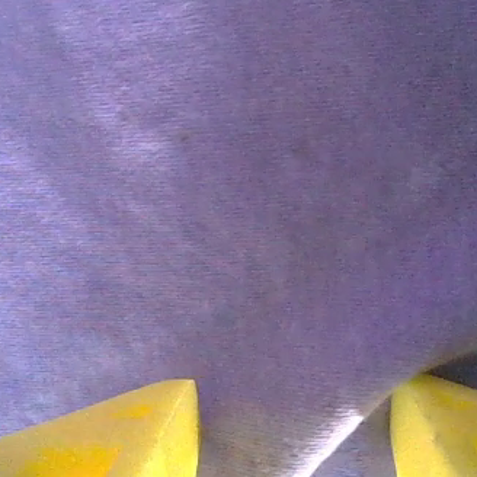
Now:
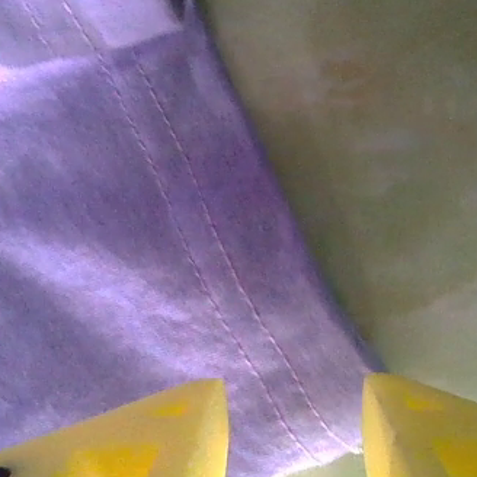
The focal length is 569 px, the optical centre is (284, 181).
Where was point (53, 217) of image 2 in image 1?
[236, 278]
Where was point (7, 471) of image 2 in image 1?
on the gripper
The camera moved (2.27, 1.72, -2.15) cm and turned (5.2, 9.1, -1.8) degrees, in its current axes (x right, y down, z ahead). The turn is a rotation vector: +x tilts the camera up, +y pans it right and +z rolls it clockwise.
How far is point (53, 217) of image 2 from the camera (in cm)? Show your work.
Same point in image 1: (236, 278)
Lens distortion: small
Corrected for the turn = (236, 278) rotated by (-5.2, -9.1, 1.8) degrees = (137, 333)
Parallax in y = 333 - 217 = 116 px
Pixels from centre = 333 - 181 = 152 px
Depth = (focal length * move down - pixels from centre * move ahead) / parallax = (569 * 1.72 - 152 * (-2.15)) / 116 = (978.68 - (-326.8)) / 116 = 1305.48 / 116 = 11.3 cm
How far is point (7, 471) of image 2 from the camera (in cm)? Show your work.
Same point in image 1: it moves with the camera, so can't triangulate
Depth ≈ 6.3 cm
